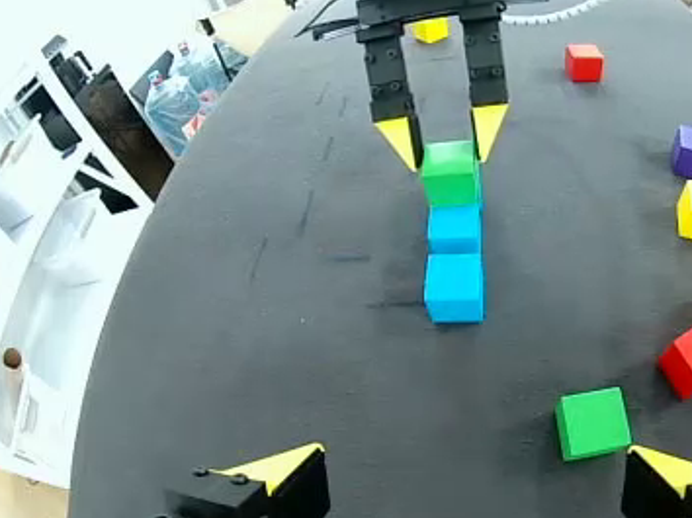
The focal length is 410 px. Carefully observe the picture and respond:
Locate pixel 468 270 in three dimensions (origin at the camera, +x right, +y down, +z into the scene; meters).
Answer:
(0.067, 0.006, 0.221)

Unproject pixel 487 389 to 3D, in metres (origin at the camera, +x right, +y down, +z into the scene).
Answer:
(0.076, 0.072, 0.208)

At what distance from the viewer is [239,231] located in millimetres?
354

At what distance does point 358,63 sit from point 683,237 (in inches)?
15.77

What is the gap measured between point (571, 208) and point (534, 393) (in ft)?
0.447

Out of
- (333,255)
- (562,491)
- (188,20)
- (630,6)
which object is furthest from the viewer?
(188,20)

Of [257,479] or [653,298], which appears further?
[653,298]

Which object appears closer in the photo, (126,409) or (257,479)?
(257,479)

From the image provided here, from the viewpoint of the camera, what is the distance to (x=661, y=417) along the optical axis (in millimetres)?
159

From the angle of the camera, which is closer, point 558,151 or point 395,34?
point 395,34

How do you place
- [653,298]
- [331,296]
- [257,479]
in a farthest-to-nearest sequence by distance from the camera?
[331,296] → [653,298] → [257,479]

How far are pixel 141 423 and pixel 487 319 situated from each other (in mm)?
275

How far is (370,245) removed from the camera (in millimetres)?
293

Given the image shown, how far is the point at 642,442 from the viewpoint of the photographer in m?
0.157

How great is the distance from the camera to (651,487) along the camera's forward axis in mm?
61

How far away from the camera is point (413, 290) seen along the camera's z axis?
26.0cm

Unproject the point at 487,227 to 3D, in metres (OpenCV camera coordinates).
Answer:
(0.095, -0.022, 0.267)

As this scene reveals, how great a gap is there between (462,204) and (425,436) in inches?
5.51

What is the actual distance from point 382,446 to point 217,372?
0.134 metres

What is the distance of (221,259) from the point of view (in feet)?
1.126

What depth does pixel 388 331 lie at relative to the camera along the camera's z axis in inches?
9.87

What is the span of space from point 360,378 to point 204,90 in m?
2.151

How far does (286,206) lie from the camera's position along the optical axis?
1.148 ft
